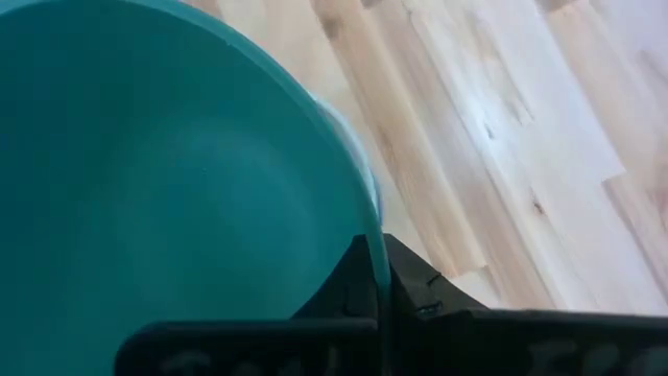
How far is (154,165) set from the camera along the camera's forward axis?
139 millimetres

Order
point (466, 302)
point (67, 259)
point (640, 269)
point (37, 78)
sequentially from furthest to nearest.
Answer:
1. point (640, 269)
2. point (67, 259)
3. point (37, 78)
4. point (466, 302)

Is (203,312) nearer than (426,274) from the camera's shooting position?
No

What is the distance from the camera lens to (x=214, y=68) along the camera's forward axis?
0.358 feet

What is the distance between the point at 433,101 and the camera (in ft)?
1.02

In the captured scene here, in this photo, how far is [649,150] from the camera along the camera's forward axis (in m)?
0.28

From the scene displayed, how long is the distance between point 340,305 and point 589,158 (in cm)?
31.3

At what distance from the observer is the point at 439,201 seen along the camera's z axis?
0.31 meters

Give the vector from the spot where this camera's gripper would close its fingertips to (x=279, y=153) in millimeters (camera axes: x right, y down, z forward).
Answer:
(-32, -33, 20)

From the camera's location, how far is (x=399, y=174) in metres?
0.32

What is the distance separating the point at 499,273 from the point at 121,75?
12.02 inches

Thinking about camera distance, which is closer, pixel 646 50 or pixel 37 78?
pixel 37 78

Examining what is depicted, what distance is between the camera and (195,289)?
0.475ft

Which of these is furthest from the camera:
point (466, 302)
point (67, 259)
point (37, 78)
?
point (67, 259)

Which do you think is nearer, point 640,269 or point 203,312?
point 203,312

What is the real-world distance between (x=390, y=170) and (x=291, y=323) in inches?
11.45

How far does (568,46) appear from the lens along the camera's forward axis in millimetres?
291

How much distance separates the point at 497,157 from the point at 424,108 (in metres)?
0.08

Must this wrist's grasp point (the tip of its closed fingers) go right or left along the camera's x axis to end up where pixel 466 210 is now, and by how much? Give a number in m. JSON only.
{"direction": "right", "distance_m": 0.108}

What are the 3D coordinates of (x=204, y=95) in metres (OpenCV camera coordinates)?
(-0.047, -0.034, 0.121)

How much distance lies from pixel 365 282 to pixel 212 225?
0.09 meters

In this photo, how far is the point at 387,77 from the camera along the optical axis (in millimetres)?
322

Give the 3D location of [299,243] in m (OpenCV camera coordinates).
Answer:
(-0.014, 0.022, 0.137)

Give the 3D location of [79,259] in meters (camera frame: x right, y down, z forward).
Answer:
(-0.107, 0.029, 0.141)

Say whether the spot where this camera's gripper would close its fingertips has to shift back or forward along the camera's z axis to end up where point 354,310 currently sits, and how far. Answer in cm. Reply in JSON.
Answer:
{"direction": "back", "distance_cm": 4.9}

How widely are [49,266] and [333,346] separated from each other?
0.16 m

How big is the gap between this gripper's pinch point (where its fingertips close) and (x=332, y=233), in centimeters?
2.2
